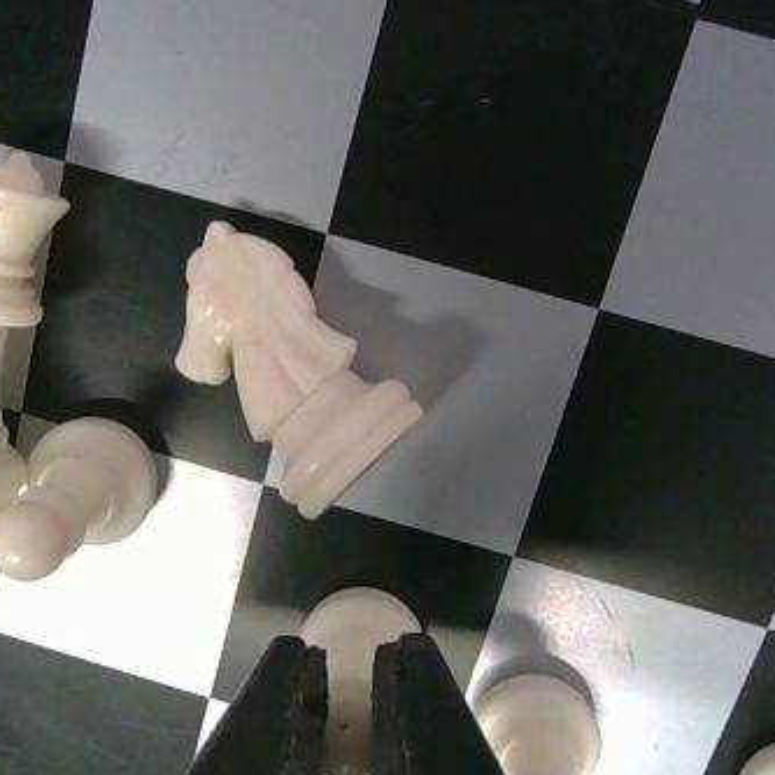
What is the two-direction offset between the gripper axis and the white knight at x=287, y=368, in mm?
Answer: 8 millimeters to the left, 28 millimeters up
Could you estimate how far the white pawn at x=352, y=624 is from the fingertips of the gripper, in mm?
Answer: 12 millimeters
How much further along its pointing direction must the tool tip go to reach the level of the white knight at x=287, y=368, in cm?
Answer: 1.5 centimeters
